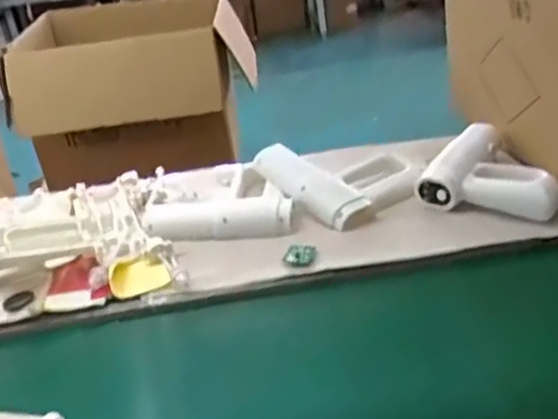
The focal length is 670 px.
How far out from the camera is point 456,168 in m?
0.91

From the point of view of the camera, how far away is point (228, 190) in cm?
102.9

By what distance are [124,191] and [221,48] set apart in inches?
25.54

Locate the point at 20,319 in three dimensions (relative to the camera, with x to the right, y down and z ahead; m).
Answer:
(-0.301, 0.128, 0.789)

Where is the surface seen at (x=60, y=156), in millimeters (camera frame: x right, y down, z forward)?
(-535, -130, 1651)

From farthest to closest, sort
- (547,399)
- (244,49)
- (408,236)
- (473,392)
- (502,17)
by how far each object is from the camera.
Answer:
(244,49) > (502,17) > (408,236) > (473,392) > (547,399)

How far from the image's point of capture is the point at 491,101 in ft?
3.43

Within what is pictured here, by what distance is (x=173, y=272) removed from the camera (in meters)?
0.83

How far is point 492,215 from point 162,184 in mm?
501

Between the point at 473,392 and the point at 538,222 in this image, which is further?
the point at 538,222

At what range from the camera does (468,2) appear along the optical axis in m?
1.03

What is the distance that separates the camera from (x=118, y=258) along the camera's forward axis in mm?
858

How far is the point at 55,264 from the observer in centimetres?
88.9

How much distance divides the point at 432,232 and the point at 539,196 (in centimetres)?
14.0

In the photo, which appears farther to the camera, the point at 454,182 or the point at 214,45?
the point at 214,45

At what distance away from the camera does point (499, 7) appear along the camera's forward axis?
3.068 feet

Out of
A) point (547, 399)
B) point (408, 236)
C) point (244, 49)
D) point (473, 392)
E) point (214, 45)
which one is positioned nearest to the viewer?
point (547, 399)

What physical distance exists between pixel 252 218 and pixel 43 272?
28.1cm

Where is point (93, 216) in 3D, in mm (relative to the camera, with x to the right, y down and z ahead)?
(-260, 9, 944)

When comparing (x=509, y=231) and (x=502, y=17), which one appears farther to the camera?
(x=502, y=17)

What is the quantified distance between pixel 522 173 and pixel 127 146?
102.2 centimetres

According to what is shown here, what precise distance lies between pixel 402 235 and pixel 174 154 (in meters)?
0.91

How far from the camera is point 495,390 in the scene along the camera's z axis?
0.74 m
